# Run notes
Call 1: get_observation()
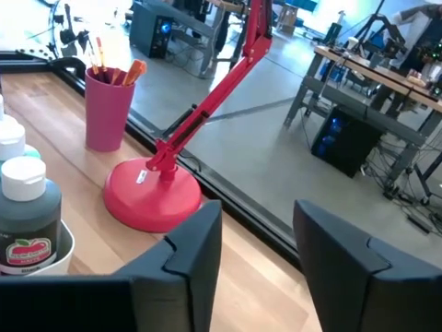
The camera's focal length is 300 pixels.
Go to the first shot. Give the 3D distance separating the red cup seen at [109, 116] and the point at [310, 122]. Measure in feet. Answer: Best guess: 10.2 feet.
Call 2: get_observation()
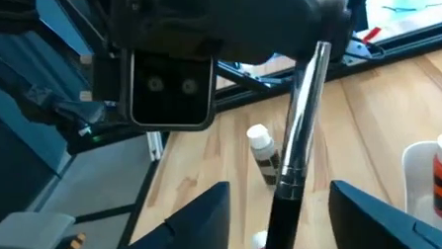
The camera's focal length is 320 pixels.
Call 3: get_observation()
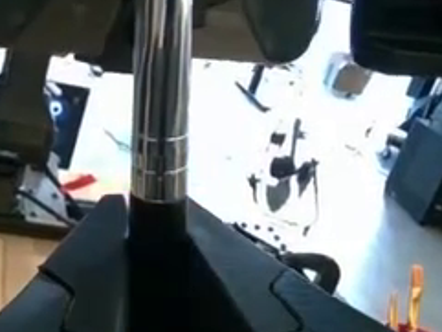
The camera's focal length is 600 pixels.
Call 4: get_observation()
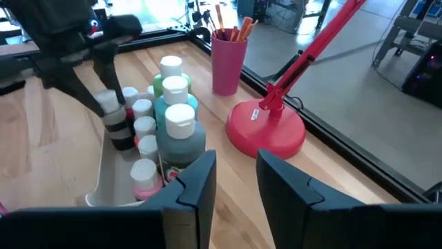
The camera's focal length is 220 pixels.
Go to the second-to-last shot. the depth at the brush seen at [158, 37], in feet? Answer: Approximately 0.3 feet.
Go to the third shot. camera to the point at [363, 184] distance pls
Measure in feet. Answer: The point at [363, 184] sits about 13.1 feet away.
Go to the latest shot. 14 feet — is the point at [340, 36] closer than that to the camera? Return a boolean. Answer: true
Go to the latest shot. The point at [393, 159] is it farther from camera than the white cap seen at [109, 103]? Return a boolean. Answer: true
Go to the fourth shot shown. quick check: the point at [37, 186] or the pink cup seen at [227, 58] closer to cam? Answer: The nearer one is the point at [37, 186].
